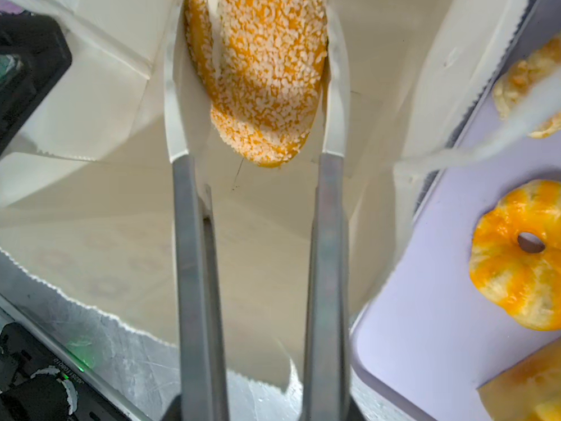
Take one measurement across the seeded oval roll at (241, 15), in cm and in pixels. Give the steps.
Real span: about 5.6 cm
Edges: (184, 11), (327, 22)
Apparent span = sqrt((327 - 184)^2 + (22 - 11)^2) = 143 px
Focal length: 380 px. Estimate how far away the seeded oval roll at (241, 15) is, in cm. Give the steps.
Depth = focal length * real span / apparent span = 380 * 5.6 / 143 = 14.9 cm
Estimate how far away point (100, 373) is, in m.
0.429
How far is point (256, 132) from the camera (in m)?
0.160
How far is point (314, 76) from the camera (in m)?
0.147
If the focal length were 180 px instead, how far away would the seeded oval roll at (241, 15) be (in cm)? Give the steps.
Depth = focal length * real span / apparent span = 180 * 5.6 / 143 = 7.0 cm
